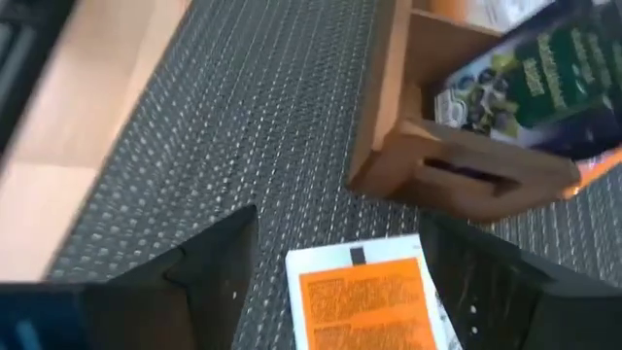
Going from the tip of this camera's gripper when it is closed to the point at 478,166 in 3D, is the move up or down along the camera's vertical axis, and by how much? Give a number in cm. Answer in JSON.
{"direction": "up", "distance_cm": 2.2}

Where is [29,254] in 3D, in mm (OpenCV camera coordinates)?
(-119, 34, 133)

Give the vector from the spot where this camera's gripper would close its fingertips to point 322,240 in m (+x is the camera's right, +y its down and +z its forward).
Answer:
(-0.004, 0.012, 0.040)

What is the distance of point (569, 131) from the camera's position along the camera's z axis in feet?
0.405

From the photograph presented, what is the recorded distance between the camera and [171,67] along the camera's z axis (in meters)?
0.178

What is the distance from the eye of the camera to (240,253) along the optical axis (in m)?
0.088

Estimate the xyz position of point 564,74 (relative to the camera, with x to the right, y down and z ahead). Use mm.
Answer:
(105, -42, 129)

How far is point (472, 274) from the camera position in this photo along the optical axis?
0.075 meters

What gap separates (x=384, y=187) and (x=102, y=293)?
0.129 metres

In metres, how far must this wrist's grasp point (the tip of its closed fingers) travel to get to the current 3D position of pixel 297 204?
0.048

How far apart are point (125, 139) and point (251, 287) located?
0.317ft

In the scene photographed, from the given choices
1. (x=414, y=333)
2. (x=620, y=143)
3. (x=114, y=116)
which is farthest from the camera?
(x=114, y=116)

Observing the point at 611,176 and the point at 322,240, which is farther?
the point at 611,176

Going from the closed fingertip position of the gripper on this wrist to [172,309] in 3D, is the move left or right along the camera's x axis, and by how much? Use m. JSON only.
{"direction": "left", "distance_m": 0.035}

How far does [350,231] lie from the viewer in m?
0.153

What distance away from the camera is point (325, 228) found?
152 mm

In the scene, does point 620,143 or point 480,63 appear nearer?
point 620,143

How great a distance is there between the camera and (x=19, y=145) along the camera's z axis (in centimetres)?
15.2

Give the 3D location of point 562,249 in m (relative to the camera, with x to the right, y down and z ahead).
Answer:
(0.135, 0.040, 0.166)

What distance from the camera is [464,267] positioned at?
0.079 metres

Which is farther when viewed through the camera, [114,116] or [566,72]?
[114,116]

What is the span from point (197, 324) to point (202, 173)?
10.0 cm

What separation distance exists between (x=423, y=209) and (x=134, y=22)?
200 mm

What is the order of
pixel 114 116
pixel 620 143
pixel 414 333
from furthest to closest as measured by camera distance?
pixel 114 116, pixel 414 333, pixel 620 143

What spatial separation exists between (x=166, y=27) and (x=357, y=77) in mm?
119

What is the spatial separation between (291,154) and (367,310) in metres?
0.083

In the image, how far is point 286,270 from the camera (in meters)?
0.142
